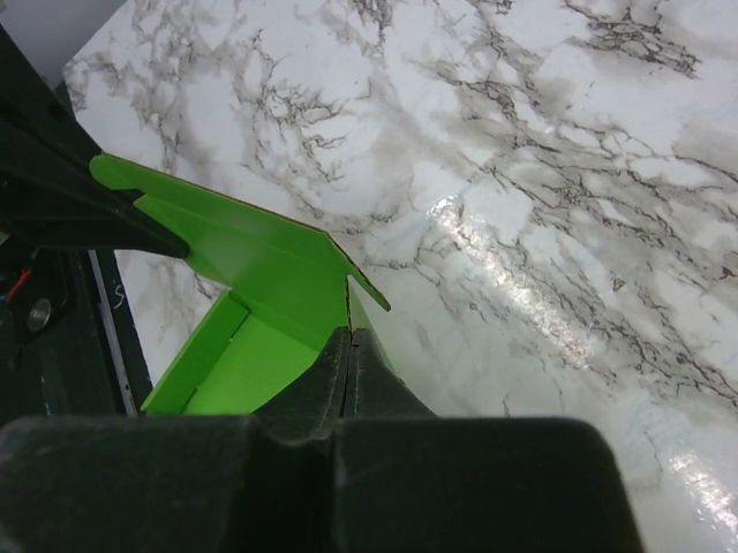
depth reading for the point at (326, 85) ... 34.3 cm
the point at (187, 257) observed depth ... 24.5 cm
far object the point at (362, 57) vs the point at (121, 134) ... the point at (121, 134)
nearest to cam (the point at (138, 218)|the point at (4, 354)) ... the point at (138, 218)
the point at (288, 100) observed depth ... 35.7 cm
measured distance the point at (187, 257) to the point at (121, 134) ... 28.8 cm
